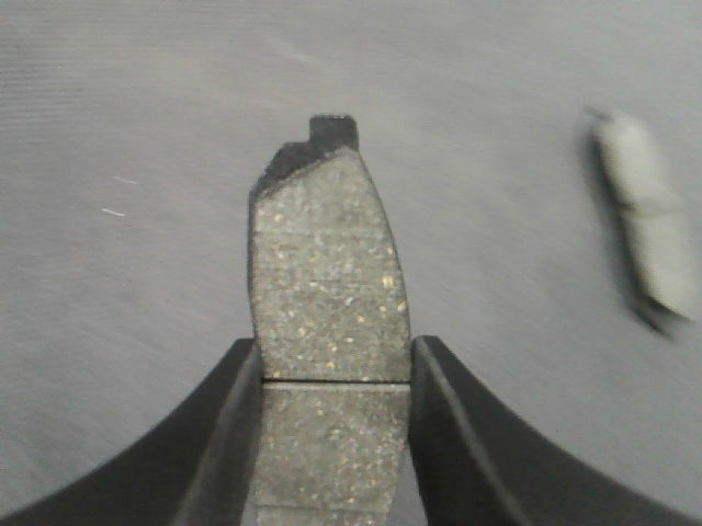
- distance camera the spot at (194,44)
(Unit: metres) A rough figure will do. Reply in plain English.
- 0.23 metres.
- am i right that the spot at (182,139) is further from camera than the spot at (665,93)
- No.
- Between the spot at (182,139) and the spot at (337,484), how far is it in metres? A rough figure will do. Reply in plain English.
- Roughly 0.15 metres in a straight line.
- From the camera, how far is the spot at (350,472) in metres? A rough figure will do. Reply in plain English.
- The camera is 0.12 metres from the spot at (350,472).
